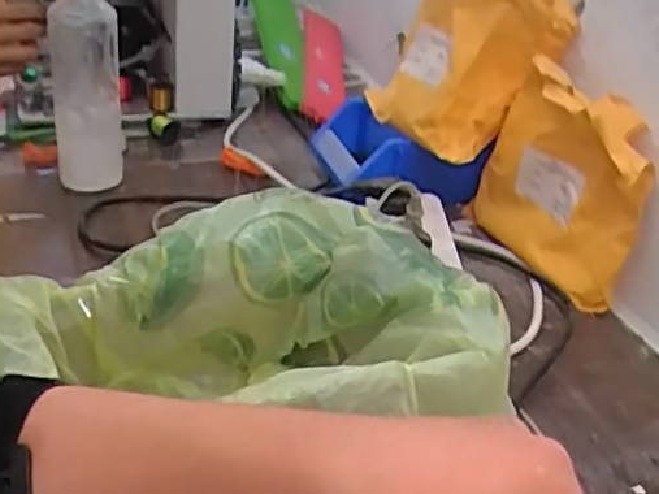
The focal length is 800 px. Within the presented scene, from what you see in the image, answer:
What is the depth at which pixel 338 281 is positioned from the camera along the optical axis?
0.516m

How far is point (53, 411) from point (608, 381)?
1.511 ft

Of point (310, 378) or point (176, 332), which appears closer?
point (310, 378)

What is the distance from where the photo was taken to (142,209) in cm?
86.1

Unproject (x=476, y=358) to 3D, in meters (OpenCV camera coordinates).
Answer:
(0.079, 0.060, 0.437)

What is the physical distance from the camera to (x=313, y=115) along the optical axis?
110.6 cm

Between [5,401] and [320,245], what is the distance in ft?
0.904

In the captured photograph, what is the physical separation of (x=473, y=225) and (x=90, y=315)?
0.481 m

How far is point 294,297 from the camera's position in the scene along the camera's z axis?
0.523m

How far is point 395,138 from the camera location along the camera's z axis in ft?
2.758

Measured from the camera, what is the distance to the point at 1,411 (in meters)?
0.289

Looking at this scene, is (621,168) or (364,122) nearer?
(621,168)

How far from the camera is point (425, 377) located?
17.17 inches

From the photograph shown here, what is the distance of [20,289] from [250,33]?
1444 mm

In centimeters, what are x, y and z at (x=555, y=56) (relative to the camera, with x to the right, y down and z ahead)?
(21.5, -18.2, 77.3)

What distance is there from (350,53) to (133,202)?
25.70 inches

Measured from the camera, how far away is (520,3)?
786 mm

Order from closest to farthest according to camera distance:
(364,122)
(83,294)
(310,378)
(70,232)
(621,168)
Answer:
1. (310,378)
2. (83,294)
3. (621,168)
4. (70,232)
5. (364,122)

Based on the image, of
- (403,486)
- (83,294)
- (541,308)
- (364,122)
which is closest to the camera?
(403,486)

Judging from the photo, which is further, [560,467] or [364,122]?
[364,122]

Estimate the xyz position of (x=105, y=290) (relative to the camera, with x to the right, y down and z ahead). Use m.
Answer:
(-0.139, 0.027, 0.491)

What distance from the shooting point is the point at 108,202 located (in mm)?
856

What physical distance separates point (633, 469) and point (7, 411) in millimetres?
425
